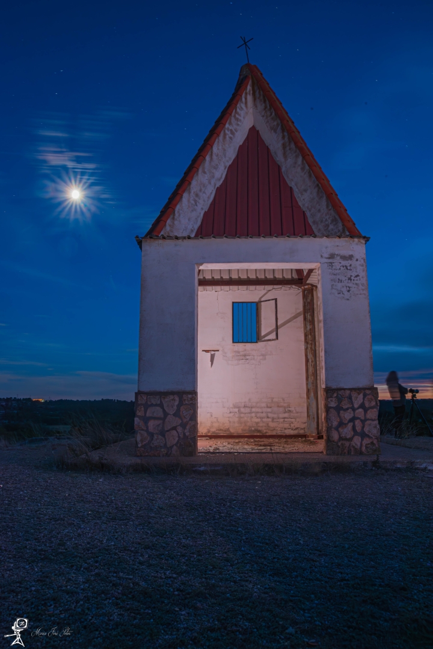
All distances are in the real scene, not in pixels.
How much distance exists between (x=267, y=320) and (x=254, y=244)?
5.66 meters

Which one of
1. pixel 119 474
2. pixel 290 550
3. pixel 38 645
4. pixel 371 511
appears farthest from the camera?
pixel 119 474

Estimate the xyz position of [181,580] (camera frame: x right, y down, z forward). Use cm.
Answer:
(-24, 171, 271)

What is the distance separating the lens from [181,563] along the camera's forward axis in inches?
118

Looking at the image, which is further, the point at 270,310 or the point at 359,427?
the point at 270,310

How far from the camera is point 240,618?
2236mm

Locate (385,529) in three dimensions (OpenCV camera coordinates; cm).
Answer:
(159, 193, 379)

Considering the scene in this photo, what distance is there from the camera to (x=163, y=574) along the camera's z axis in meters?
2.80

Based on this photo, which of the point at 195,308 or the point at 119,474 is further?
the point at 195,308

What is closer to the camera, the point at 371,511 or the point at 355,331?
the point at 371,511

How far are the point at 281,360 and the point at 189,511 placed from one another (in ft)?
29.7

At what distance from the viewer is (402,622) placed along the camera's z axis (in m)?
2.19

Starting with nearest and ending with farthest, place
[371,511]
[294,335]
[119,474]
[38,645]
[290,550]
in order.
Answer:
[38,645] → [290,550] → [371,511] → [119,474] → [294,335]

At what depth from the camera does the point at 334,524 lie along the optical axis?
12.9 ft

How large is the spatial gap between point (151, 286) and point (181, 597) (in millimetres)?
5847

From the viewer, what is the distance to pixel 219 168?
8977mm

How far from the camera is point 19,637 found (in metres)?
2.09

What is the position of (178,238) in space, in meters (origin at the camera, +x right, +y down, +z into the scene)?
(-0.74, -1.68, 7.84)

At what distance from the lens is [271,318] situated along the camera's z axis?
13273 millimetres

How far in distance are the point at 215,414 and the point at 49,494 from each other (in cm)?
814

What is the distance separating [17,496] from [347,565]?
3.99m

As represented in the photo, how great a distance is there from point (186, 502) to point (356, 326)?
457 cm

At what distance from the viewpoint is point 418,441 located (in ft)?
35.5
